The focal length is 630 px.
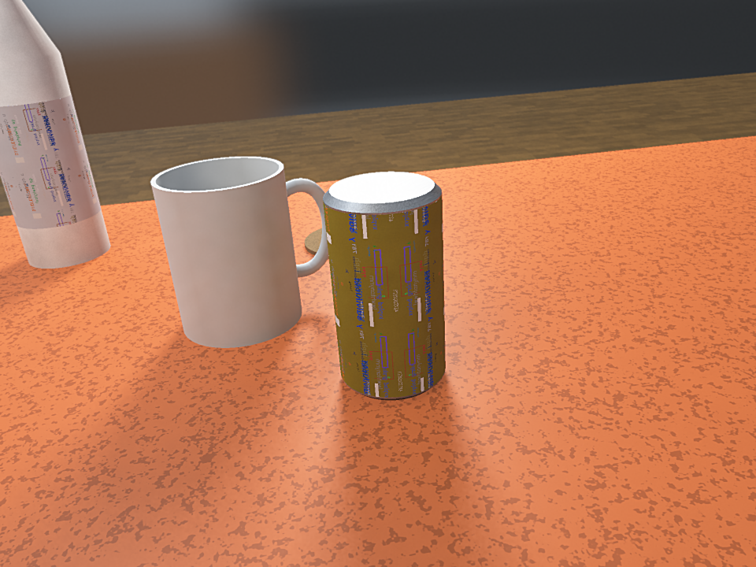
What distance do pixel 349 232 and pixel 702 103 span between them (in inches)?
188.46

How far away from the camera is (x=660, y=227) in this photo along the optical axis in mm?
595

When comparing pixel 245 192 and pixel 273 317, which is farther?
pixel 273 317

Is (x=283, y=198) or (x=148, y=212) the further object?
(x=148, y=212)

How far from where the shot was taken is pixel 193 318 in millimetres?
439

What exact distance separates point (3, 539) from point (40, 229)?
36.0cm

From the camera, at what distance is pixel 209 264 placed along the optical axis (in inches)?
16.26

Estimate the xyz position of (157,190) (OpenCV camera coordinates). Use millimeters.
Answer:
(-143, -60, 407)

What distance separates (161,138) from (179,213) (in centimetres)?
436.5

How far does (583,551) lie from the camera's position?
26.6 cm

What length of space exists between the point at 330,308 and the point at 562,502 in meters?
0.24

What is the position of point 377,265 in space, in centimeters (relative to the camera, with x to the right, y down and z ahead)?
(0.0, -0.9, 33.1)

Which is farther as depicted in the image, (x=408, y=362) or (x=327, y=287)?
(x=327, y=287)

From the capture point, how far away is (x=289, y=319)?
1.498 ft

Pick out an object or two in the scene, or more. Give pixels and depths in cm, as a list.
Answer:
- can (387, 282): 33.5 cm

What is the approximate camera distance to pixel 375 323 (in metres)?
0.35

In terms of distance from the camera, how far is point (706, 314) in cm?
44.1

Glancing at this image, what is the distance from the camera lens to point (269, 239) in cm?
42.3
